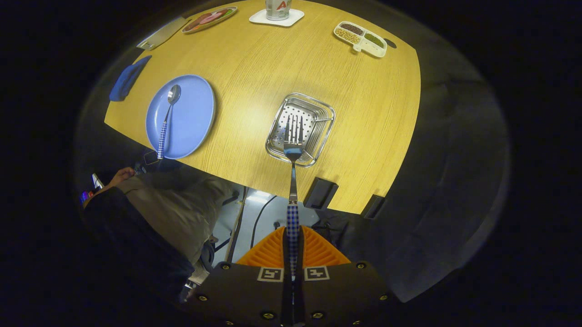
Q: Estimate the camera's range to the surface at [323, 150]. Roughly is fine.
A: 29 centimeters
Q: The surface at [395, 130] and the blue plate at [191, 113]: which is further from the camera?
A: The surface at [395, 130]
Q: Check whether the distance from the camera to the table at [363, 113] is below 20 centimeters. Return a boolean.
A: False
Q: Range to the surface at [312, 198]? Roughly is fine.
A: 31 centimeters
Q: If you measured straight from the surface at [291, 110] to the blue plate at [191, 113] with a ruler, what would you get? Roughly is fine.
A: 21 centimeters
Q: Work out how far the surface at [303, 161] is from the camera's viewpoint. Roughly is fine.
A: 29 centimeters
Q: Of the surface at [265, 219] and the surface at [335, 92], which one is farther from the camera?
A: The surface at [265, 219]
Q: Say the depth of the surface at [291, 110]. Roughly is fine.
A: 26 centimeters
